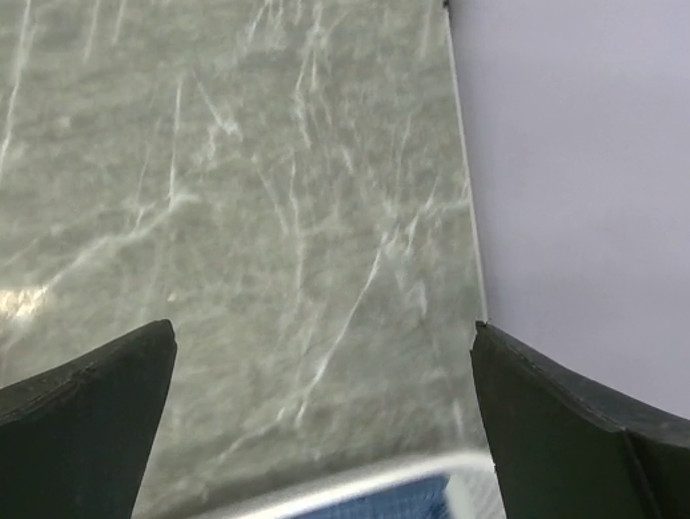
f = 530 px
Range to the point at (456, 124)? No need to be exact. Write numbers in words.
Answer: forty-eight centimetres
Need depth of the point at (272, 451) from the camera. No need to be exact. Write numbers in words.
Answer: forty-one centimetres
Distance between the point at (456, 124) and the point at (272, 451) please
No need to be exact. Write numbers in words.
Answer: thirty-two centimetres
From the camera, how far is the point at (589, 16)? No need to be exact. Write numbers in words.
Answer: thirty-seven centimetres
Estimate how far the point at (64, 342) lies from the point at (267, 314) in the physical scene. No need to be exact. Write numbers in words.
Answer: fifteen centimetres
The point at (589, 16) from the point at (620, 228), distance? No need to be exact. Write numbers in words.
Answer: fifteen centimetres
